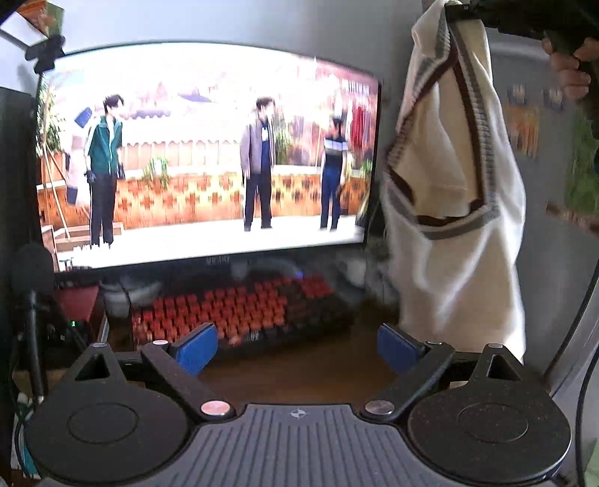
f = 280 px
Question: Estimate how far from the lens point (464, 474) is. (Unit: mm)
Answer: Its depth is about 35 mm.

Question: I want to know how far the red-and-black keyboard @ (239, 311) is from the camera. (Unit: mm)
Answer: Around 414 mm.

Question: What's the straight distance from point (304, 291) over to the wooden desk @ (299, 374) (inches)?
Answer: It's about 6.3 in.

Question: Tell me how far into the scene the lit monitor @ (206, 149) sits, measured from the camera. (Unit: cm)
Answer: 37.0 cm, roughly.

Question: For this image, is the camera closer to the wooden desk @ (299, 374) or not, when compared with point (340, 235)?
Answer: Yep

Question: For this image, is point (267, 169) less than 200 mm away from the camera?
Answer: Nope

